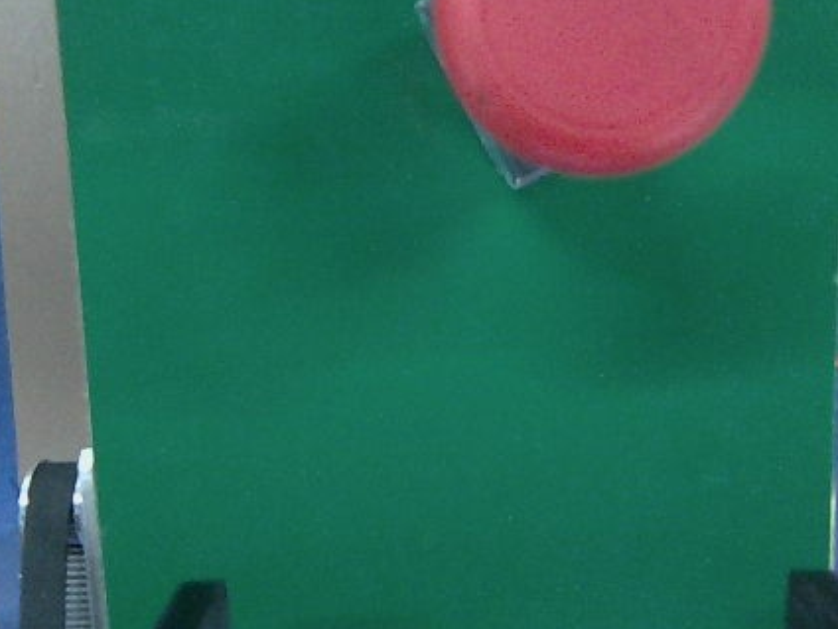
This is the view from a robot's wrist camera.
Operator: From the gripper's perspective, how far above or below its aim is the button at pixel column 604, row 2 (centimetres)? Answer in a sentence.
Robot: Go 9.6 cm up.
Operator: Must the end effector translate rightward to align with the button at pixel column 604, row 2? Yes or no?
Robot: yes
